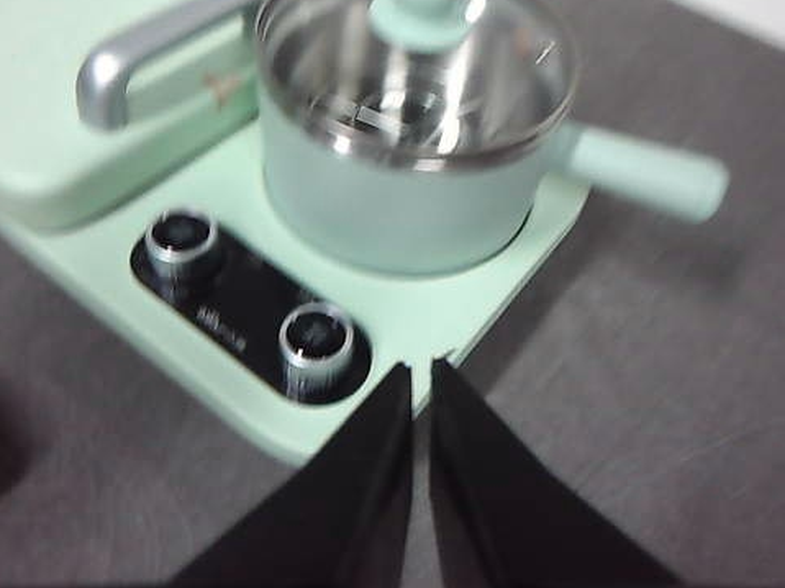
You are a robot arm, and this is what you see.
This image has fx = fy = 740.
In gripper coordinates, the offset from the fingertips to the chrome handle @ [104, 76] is 5.9 in to the left, 0.1 in up and 9.8 in forward.
